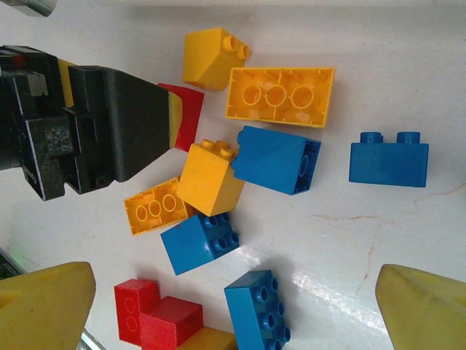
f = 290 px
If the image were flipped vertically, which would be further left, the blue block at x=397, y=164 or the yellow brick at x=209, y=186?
The yellow brick
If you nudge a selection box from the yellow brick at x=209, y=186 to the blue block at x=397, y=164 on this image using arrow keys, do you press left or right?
Right
